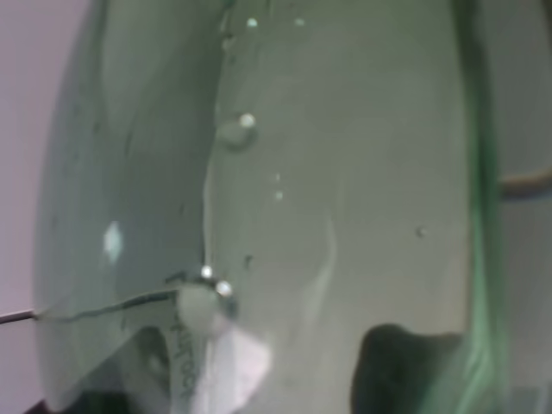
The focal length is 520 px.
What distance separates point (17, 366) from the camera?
13.62 inches

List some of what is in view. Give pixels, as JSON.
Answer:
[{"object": "bottle", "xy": [302, 208]}]
